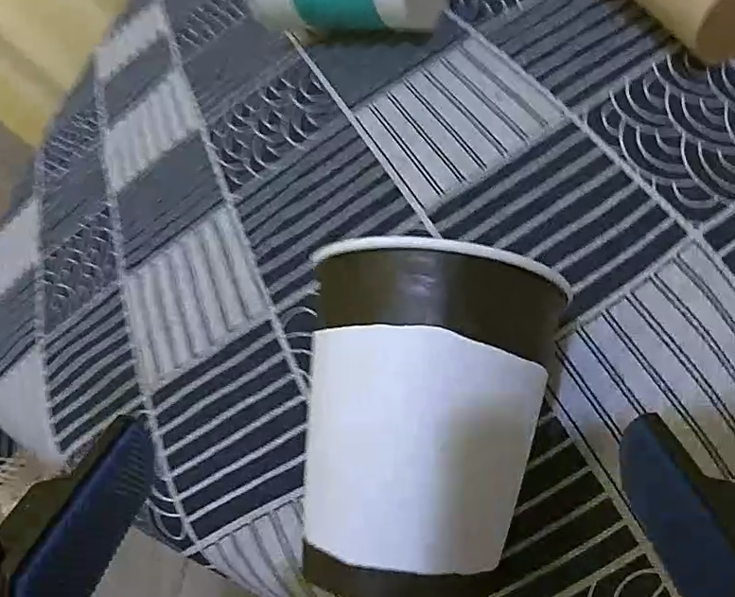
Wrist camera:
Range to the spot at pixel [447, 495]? 13.4 centimeters
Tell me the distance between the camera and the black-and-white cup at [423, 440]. 13.5 centimeters
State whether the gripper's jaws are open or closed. The gripper's jaws are open.
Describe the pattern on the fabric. patchwork of stripes and curved lines
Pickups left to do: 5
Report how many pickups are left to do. There are 5 pickups left to do.
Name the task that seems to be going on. picking up a cup
